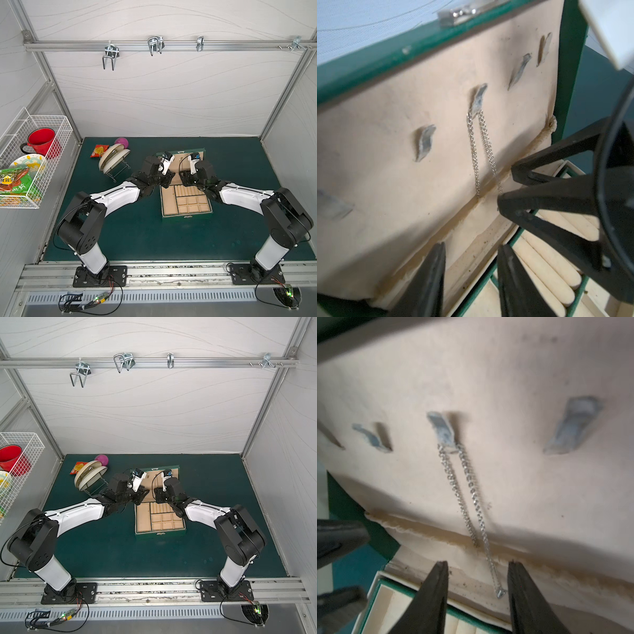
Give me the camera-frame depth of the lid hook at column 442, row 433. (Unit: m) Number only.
0.074

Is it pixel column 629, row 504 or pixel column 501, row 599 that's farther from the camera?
pixel column 501, row 599

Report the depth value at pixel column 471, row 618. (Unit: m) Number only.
0.135

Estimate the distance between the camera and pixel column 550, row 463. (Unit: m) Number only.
0.065

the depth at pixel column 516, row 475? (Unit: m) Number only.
0.076

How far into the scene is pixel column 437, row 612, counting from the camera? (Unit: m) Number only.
0.078

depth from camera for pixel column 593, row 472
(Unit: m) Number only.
0.062

